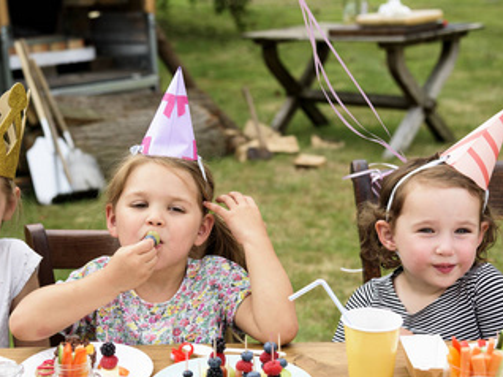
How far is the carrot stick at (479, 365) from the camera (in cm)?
144.2
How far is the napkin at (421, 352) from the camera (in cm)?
166.6
